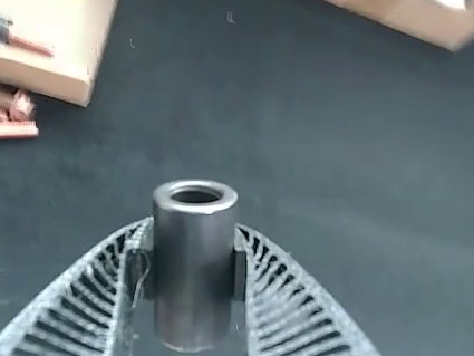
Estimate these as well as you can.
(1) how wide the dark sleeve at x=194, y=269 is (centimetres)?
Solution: ~2.0 centimetres
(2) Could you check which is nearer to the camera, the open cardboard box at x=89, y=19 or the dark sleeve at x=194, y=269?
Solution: The dark sleeve
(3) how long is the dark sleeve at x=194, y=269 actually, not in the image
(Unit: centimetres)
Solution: ~4.2 centimetres
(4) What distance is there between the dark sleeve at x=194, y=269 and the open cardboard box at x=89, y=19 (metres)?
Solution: ~0.307 metres
